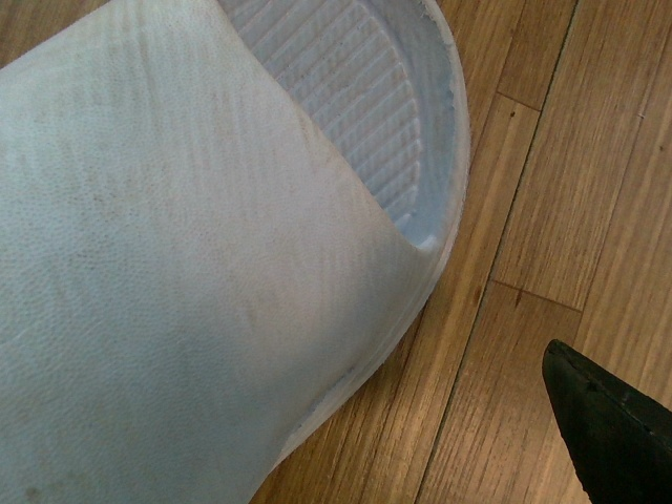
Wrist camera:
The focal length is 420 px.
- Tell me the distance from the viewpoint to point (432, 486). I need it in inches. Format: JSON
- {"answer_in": 5.4}
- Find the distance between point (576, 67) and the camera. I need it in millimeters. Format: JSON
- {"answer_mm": 151}
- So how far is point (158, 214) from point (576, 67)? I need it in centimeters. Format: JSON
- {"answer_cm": 15.7}
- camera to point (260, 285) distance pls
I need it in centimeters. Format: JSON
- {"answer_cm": 6.8}
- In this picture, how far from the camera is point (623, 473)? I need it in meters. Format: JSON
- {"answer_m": 0.070}
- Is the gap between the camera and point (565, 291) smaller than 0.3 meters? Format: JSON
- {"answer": true}
